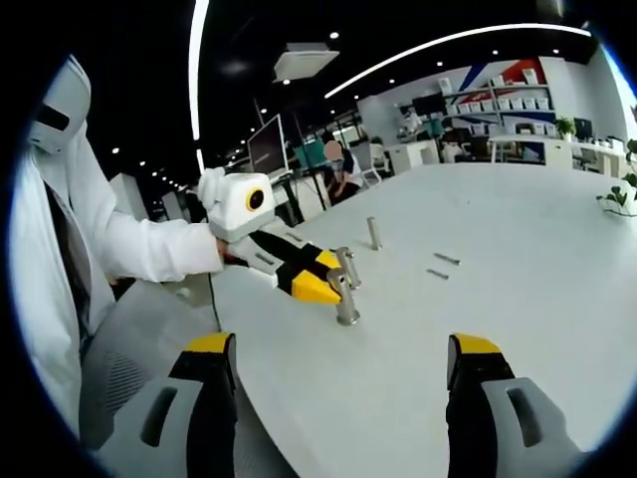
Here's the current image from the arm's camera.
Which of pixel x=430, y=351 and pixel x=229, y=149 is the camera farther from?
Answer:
Pixel x=229, y=149.
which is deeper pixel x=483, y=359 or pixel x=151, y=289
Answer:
Pixel x=151, y=289.
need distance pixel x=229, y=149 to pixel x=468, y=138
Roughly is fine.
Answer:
526 centimeters.
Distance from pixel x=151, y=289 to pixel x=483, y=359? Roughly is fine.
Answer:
40 centimeters.
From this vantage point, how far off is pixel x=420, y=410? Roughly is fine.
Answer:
12 centimeters.
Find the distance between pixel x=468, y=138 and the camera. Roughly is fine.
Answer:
326 centimeters.
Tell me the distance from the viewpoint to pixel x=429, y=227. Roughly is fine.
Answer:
41 centimeters.
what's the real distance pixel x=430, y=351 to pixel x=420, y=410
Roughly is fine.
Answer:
7 centimeters.
